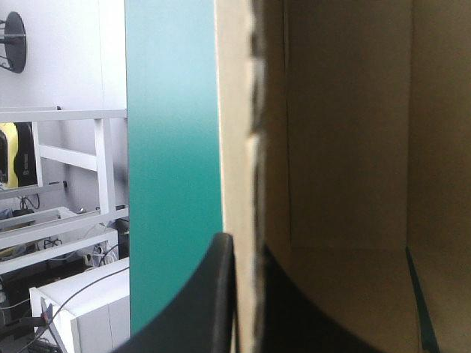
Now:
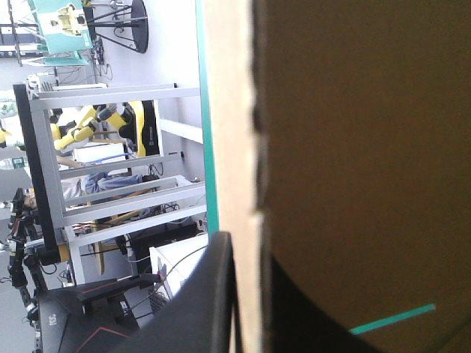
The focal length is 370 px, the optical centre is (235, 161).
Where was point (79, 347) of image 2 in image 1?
out of view
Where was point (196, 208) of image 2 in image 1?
[84, 241]
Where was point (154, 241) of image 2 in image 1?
[34, 281]
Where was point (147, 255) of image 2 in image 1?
[24, 299]
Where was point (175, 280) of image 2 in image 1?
[65, 321]
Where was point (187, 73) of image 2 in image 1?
[73, 95]
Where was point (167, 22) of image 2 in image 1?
[51, 43]
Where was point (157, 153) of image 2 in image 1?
[33, 183]
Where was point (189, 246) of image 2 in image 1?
[78, 282]
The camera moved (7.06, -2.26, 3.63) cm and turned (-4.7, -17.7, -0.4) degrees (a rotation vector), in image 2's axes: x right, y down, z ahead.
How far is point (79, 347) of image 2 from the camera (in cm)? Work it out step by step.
In image 1: out of view, so can't triangulate
Depth ≈ 140.8 cm
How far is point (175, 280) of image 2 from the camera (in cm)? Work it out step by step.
In image 1: (65, 321)
Lens distortion: small
Corrected for the turn = (65, 321) rotated by (4.7, 17.7, 0.4) degrees = (192, 274)
Parallax in x = 192 − 175 = 17 px
Pixels from centre = 192 − 235 = -43 px
Depth = (focal length × move right − pixels from centre × move ahead) / parallax = (370 × 7.06 − (-43) × 3.63) / 17 = (2612.2 − (-156.09)) / 17 = 2768.29 / 17 = 162.8 cm
